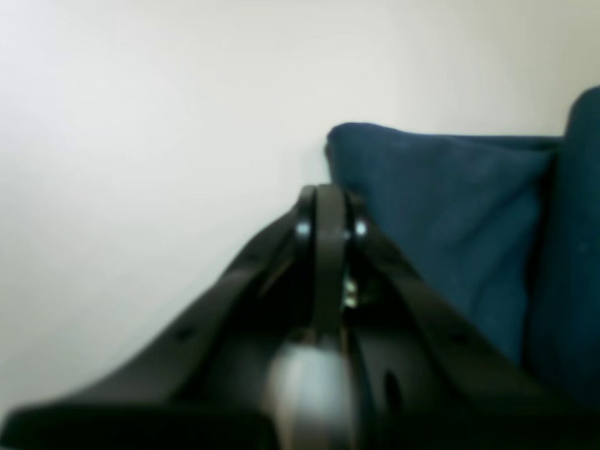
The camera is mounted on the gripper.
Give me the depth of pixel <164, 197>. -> 12.3 cm
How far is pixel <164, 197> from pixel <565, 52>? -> 24.2 cm
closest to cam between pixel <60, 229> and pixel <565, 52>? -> pixel <60, 229>
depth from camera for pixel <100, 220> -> 11.6 cm
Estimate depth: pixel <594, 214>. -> 15.1 cm
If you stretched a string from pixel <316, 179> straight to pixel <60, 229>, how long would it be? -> 8.9 cm
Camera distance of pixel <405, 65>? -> 16.1 cm
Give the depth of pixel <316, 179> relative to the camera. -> 13.8 cm
